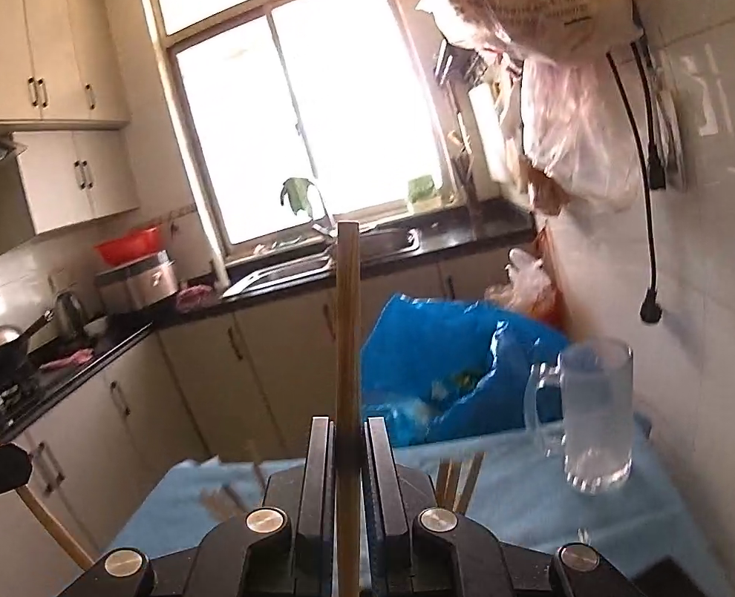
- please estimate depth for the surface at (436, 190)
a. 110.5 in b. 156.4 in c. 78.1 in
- c
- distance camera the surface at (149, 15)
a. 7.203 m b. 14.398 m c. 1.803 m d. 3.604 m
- c
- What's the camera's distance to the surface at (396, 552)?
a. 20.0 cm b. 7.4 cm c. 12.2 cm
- b
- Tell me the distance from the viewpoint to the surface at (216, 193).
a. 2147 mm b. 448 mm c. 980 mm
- a
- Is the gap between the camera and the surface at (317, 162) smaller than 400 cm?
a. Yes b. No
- a
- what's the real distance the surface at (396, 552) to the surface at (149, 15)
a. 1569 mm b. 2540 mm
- b
